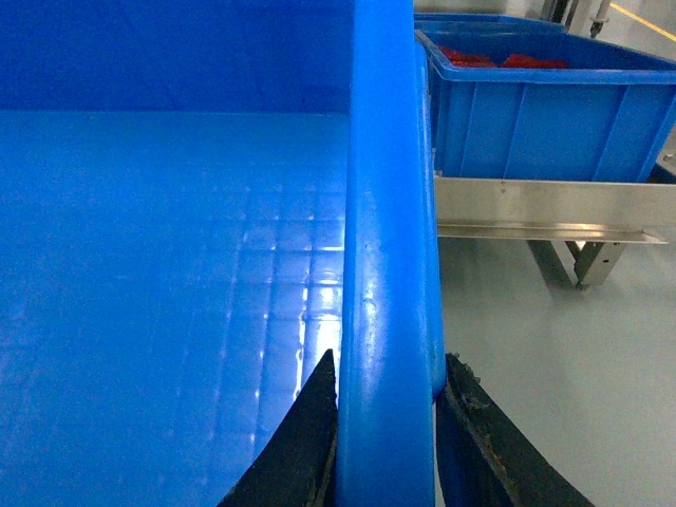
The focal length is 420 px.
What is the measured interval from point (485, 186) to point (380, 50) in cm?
60.2

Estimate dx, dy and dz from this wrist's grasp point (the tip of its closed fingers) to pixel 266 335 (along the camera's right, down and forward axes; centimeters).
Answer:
(-5.3, 1.7, 13.2)

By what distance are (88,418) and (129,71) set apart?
22.4cm

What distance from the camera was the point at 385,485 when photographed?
67 millimetres

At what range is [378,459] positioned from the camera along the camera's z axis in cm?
6.8

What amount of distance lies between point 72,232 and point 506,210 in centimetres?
61.1

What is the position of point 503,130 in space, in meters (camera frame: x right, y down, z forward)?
(0.229, -0.193, 0.618)

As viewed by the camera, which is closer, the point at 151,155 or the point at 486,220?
the point at 151,155

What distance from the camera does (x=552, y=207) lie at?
26.97 inches

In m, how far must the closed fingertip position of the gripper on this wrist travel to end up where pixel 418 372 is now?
0.026

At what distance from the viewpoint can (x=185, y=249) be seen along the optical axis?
10.12 inches

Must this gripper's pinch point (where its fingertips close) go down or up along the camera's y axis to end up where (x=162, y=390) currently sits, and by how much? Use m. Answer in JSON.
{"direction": "down", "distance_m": 0.044}

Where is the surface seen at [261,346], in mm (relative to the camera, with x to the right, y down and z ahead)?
(-46, 46, 230)

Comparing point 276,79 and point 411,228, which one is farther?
point 276,79

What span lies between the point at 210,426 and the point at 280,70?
217mm

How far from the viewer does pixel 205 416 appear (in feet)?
0.698

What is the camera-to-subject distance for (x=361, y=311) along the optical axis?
0.079 m

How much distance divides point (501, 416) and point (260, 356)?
6.81 inches

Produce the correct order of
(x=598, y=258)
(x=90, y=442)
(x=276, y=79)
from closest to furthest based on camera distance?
(x=90, y=442) < (x=276, y=79) < (x=598, y=258)

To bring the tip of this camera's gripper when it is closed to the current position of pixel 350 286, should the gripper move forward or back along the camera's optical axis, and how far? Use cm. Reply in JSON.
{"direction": "back", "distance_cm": 2.0}

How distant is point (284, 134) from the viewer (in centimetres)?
28.8

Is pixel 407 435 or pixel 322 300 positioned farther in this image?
pixel 322 300

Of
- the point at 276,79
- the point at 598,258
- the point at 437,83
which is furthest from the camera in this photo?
the point at 598,258

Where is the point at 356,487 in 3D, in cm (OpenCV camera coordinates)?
(0.2, 3.6, 6.7)

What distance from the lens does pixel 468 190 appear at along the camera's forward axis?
0.670 meters

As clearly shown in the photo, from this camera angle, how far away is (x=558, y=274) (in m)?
1.013

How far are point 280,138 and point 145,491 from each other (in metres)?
0.217
